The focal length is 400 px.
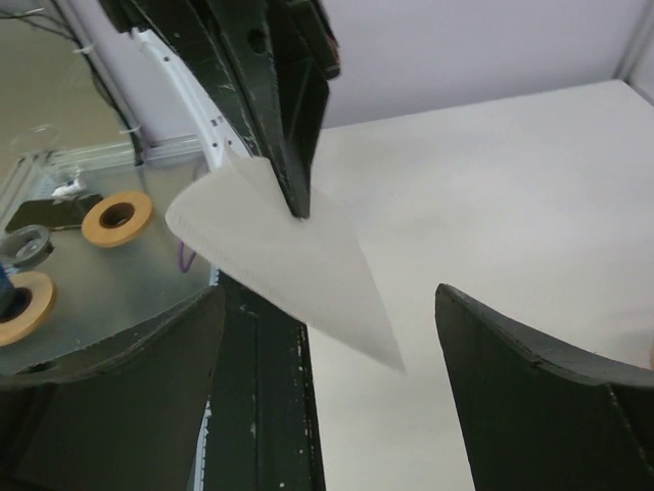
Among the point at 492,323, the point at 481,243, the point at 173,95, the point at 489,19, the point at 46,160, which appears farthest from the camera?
the point at 46,160

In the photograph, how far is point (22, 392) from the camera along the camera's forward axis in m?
0.05

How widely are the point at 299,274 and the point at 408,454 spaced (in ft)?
1.15

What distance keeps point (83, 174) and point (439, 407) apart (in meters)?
0.79

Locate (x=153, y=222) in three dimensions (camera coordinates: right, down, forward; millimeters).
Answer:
(-311, -44, 697)

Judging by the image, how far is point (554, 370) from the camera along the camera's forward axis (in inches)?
2.80

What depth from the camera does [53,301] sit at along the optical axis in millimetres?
590

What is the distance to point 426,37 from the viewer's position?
739 millimetres

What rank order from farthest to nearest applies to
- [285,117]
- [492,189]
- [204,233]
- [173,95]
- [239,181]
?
[173,95], [492,189], [285,117], [239,181], [204,233]

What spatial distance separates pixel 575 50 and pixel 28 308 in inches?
41.97

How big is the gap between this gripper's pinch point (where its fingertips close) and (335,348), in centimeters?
38.8

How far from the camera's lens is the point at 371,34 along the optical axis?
28.59 inches

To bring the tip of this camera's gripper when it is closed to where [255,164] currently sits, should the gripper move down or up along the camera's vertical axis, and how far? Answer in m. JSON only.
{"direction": "up", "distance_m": 0.054}

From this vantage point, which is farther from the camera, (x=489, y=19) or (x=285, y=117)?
(x=489, y=19)

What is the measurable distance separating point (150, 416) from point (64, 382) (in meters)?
0.03

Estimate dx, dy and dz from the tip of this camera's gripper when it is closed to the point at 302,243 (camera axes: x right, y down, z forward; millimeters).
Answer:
(-12, -19, 42)

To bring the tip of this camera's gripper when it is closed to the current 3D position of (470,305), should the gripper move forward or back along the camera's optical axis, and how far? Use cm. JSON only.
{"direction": "back", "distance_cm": 3.3}

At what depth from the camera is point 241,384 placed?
499mm

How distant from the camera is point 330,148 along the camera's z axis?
2.532 feet

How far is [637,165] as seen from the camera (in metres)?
0.66

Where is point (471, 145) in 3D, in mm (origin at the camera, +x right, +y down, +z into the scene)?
(257, -187, 732)

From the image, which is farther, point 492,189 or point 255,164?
point 492,189

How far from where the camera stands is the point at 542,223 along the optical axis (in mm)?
605

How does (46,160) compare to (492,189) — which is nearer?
(492,189)

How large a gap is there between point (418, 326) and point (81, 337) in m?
0.47

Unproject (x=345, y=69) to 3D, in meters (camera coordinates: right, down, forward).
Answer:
(0.028, -0.347, 0.774)

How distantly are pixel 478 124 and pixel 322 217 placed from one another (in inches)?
25.82
